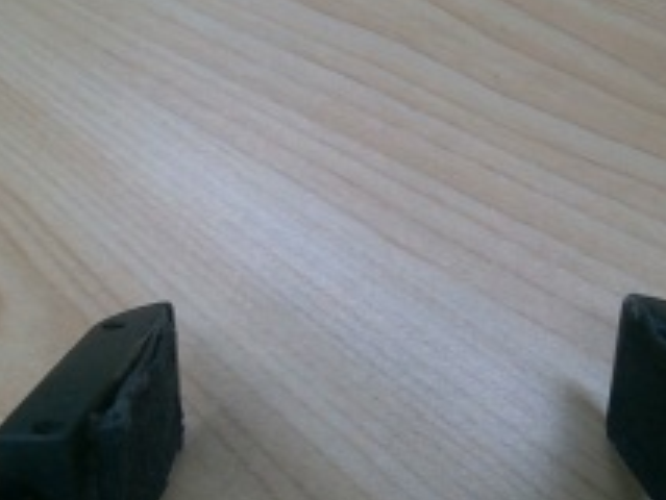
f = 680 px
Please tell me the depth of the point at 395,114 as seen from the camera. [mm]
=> 142
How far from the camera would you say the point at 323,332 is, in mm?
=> 116
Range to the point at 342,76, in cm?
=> 14.8
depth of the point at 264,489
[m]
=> 0.103
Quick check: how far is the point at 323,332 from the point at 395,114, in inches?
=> 2.0
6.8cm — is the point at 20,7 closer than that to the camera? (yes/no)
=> no
